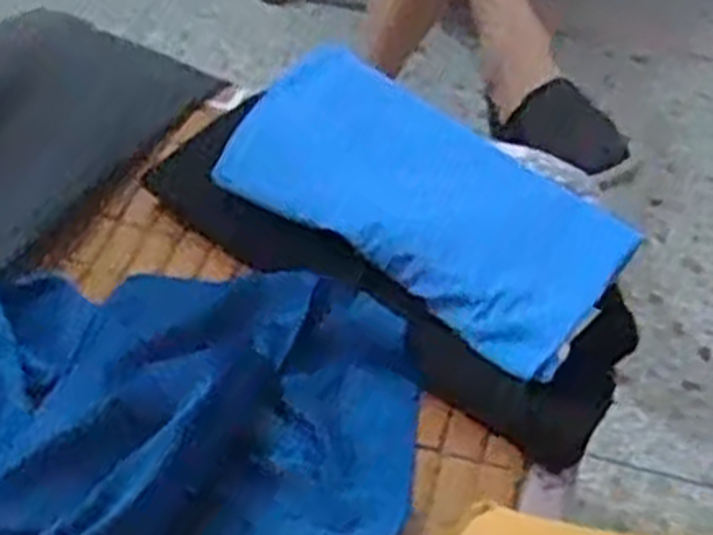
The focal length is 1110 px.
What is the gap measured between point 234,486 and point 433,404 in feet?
0.419

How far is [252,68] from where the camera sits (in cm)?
173.0

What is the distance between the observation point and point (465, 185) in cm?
67.4

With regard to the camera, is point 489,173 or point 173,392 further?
point 489,173

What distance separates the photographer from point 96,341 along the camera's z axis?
0.610m

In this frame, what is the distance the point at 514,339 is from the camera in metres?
0.619

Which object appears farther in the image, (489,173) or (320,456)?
(489,173)

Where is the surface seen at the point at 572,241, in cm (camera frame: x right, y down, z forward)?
(13.0, -1.6, 66.1)

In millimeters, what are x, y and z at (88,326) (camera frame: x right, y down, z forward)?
(-145, 31, 618)

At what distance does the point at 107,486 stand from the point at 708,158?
123.4cm

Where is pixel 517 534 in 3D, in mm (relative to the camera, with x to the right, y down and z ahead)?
(40, 66, 279)

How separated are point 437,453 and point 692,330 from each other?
823mm

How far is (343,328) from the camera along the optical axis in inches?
24.99

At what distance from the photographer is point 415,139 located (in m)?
0.684

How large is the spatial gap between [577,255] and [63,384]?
0.296m

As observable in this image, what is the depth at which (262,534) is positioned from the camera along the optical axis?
540 millimetres

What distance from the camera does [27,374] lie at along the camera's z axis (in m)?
0.594

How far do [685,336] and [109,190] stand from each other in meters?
0.831

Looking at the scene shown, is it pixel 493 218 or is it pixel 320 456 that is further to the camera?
pixel 493 218

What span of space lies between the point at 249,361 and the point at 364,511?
101mm

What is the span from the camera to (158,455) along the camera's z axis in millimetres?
540
